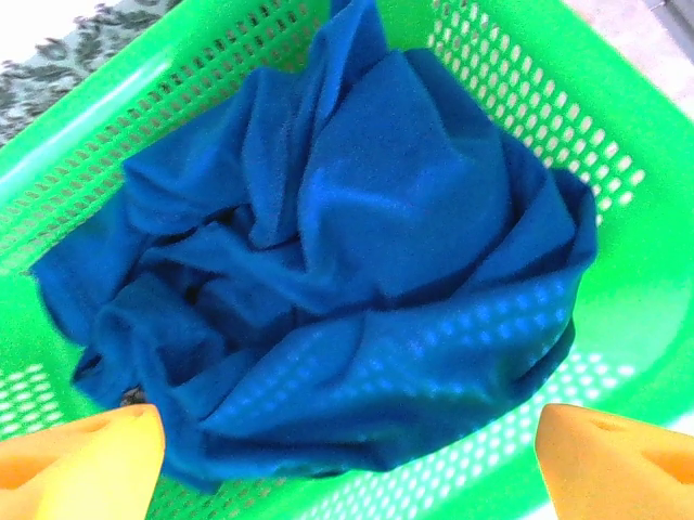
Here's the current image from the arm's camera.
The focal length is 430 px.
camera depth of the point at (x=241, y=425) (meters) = 0.21
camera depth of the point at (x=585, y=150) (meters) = 0.18
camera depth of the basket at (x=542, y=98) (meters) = 0.18
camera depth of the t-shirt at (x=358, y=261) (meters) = 0.18
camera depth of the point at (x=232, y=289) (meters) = 0.23
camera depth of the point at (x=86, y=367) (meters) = 0.25
